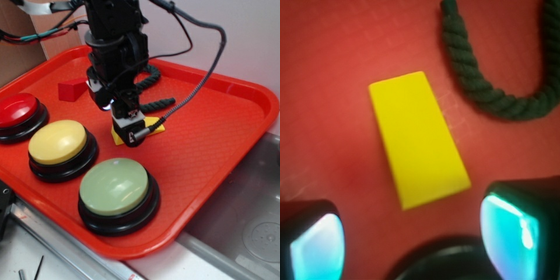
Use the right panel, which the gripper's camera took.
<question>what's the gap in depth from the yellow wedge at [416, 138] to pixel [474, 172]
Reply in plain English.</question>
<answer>That's about 2.2 cm.</answer>
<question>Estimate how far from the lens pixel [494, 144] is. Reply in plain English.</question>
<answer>10.5 cm from the camera.</answer>
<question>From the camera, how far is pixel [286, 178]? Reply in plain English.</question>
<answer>Around 8.7 cm.</answer>
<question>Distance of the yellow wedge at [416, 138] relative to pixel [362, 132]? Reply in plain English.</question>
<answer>2.9 cm or so.</answer>
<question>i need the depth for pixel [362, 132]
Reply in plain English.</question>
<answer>Roughly 9.3 cm from the viewpoint.</answer>
